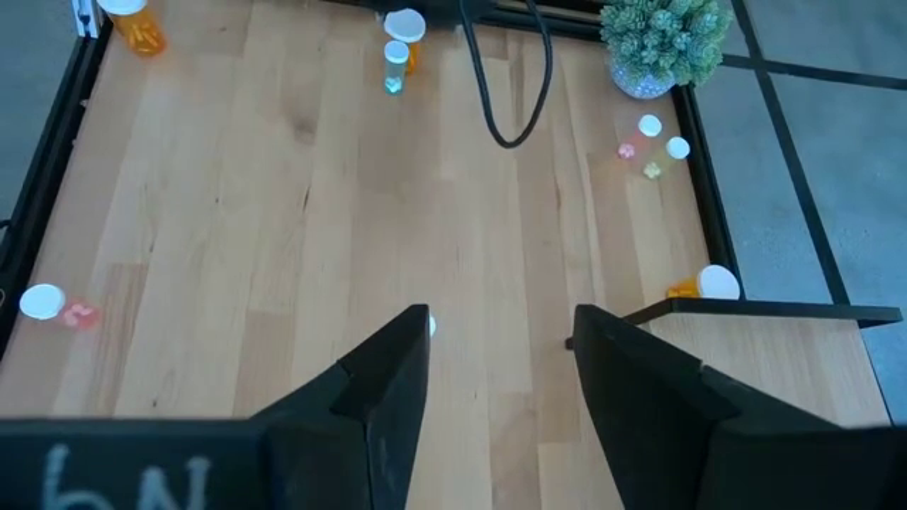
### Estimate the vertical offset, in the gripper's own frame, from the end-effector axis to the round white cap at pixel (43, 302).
Down: 0.103 meters

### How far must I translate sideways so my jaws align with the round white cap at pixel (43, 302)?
Left: 0.330 meters

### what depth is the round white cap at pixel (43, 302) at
0.353 meters

